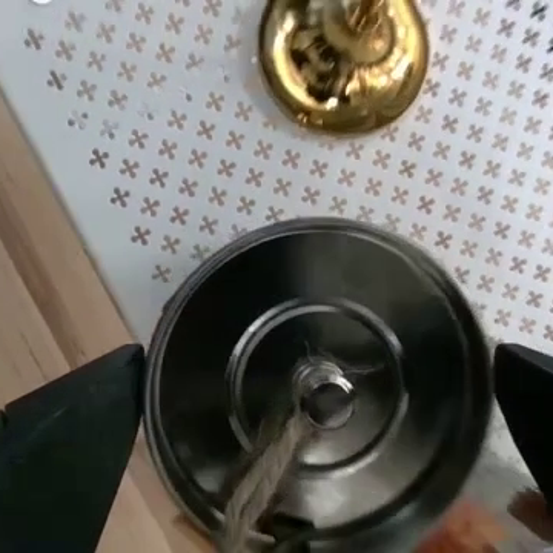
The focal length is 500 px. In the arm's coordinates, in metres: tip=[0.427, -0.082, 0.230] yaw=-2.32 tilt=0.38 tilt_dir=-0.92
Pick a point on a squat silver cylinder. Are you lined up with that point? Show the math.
Squat silver cylinder: pixel (320, 323)
Going straight down, the gripper lands at: (331, 362)
Offset right in the picture ≈ -0.003 m
Offset up in the picture ≈ 0.009 m
Picture right, in the arm's axes = (cos(yaw), sin(yaw)) = (cos(-2.32), sin(-2.32)) = (-0.681, -0.732)
Picture up, in the arm's axes = (-sin(yaw), cos(yaw)) = (0.732, -0.681)
Move = offset right × picture right + offset up × picture up = -0.003 × (-0.681, -0.732) + 0.009 × (0.732, -0.681) = (0.009, -0.004) m
Goal = tip + move = (0.427, -0.082) + (0.009, -0.004) = (0.436, -0.086) m
Distance to move = √(0.009² + (-0.004)²) = 0.010 m
Lined up (within 0.02 m)? 0.010 < 0.02, so yes
